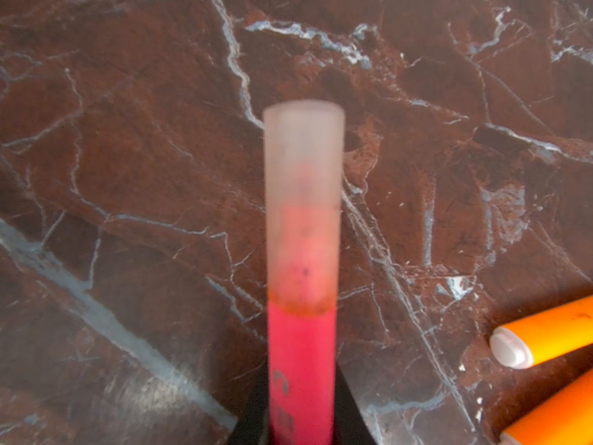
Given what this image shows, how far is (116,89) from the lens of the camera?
9.8cm

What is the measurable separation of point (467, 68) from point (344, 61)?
0.06 metres

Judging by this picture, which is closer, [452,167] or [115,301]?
[115,301]

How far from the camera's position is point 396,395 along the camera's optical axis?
0.10m

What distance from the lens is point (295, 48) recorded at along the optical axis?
0.354 ft

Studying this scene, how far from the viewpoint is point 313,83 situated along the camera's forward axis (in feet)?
0.35

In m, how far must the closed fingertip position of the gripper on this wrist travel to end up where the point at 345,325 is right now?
0.02

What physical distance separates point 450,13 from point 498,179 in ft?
0.26

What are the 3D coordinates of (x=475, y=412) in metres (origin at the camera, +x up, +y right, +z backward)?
(-0.077, 0.078, -0.106)

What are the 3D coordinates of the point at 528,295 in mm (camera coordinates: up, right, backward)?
(-32, 108, -113)

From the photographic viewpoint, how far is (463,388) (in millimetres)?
107

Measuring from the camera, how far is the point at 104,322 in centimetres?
9.2

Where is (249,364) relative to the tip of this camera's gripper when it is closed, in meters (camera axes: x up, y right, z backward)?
(-0.001, -0.019, -0.003)

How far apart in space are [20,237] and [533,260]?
0.695ft

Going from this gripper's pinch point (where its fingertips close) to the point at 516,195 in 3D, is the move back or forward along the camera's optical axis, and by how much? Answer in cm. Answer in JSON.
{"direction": "forward", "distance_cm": 2.2}

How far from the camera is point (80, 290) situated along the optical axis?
0.09 m

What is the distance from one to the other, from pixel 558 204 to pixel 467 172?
50 mm

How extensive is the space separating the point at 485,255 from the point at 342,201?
7.1 centimetres

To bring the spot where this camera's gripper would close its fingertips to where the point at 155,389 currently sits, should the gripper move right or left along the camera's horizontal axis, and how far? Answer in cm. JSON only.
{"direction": "left", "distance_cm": 5.3}

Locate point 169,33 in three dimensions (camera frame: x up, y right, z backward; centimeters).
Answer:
(7.2, -5.1, -10.2)

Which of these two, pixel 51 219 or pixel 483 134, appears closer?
pixel 51 219

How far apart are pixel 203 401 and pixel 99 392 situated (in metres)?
0.04

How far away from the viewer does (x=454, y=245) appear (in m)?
0.11

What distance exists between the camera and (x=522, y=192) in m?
0.12

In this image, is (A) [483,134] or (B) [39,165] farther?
(A) [483,134]
